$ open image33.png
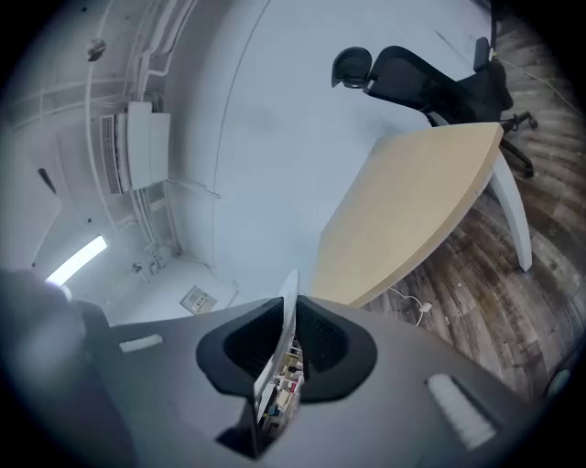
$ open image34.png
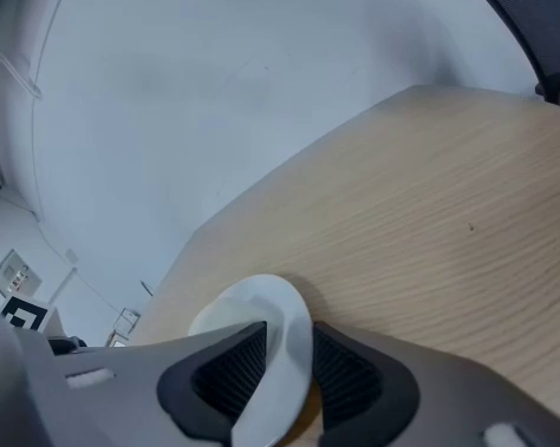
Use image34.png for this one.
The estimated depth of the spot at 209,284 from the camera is 30.5 cm.
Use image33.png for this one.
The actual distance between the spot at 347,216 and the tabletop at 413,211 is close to 54.4 cm.
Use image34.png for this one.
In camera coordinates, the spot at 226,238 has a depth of 40.3 cm.
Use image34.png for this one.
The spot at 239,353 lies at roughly 7.6 cm from the camera.
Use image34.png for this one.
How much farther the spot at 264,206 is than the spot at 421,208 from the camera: 24.3 cm.
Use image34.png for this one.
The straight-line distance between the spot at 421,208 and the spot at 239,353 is 17.2 cm.
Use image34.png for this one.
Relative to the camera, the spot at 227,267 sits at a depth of 30.4 cm.
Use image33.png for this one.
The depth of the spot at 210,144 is 126.5 cm.
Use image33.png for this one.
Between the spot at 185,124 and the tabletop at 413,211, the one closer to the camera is the tabletop at 413,211.
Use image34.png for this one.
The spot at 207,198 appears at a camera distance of 62.3 cm.
